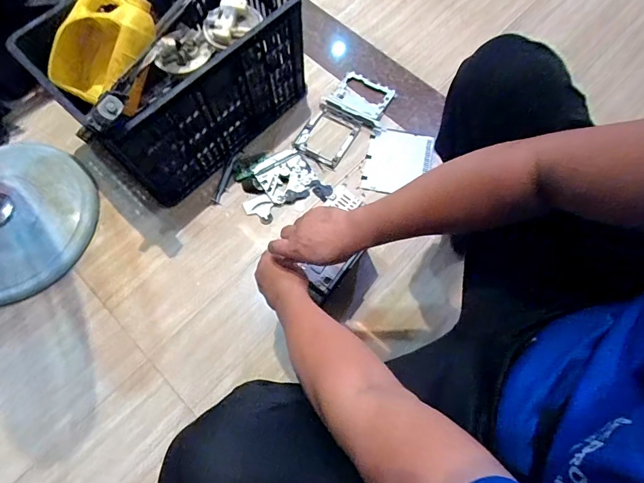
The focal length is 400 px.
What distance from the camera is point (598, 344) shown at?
1.226 ft

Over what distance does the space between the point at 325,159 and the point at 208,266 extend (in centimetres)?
39.1

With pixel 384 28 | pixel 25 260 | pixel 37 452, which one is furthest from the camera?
pixel 384 28

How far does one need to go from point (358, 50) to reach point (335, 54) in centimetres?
8.0

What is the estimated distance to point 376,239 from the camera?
0.52 metres

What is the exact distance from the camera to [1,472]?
762 mm

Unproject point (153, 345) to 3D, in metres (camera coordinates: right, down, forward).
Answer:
(-0.361, 0.223, 0.848)

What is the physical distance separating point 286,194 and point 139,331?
0.45 metres

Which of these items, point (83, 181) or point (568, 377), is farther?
point (83, 181)

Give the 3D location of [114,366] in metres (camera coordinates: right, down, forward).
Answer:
(-0.437, 0.264, 0.835)

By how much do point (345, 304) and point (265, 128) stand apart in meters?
0.49

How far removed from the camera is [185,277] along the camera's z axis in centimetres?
88.7

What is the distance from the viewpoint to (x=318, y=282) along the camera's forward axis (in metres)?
0.69

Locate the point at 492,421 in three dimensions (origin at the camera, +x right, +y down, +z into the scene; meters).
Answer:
(0.177, 0.188, 0.411)

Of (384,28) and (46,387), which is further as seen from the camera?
(384,28)

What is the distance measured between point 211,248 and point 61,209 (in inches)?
14.55

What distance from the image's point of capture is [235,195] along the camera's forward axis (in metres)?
0.96

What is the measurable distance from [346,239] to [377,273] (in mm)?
373

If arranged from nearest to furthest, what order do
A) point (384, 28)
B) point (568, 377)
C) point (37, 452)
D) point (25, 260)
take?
1. point (568, 377)
2. point (37, 452)
3. point (25, 260)
4. point (384, 28)

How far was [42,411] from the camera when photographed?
0.81 m

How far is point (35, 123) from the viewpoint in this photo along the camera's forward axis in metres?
1.07

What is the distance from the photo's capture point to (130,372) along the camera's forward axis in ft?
2.72
